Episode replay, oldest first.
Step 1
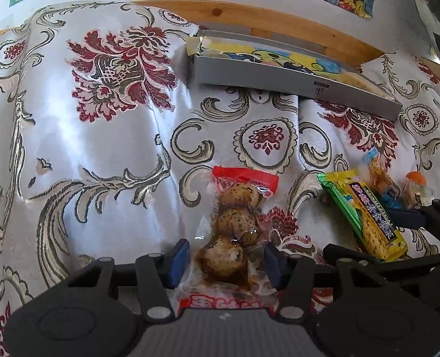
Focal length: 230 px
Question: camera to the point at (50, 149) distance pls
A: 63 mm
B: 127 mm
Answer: B

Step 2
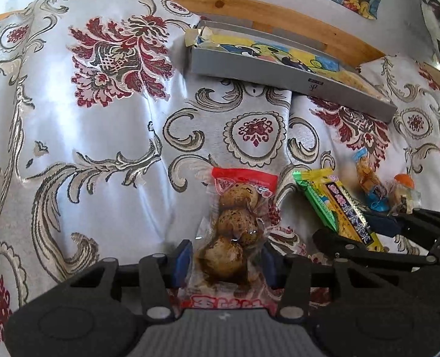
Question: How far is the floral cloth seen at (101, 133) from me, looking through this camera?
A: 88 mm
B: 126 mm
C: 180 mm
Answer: C

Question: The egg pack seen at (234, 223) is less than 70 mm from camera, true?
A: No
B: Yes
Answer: A

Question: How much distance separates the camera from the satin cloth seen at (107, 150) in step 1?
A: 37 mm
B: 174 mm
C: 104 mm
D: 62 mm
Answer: B

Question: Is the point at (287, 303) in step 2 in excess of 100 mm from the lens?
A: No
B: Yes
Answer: A

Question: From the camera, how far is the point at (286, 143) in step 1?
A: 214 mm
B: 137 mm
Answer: A

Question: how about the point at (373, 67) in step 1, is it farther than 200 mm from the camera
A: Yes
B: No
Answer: A

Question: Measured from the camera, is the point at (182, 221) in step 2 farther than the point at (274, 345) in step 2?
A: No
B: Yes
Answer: B

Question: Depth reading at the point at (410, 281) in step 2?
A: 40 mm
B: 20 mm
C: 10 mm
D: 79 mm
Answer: D

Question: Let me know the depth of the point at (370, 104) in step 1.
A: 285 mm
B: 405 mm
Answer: A

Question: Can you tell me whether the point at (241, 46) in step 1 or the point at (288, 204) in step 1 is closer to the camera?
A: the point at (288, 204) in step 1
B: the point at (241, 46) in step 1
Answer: A

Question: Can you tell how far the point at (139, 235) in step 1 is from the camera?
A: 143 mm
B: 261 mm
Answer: A

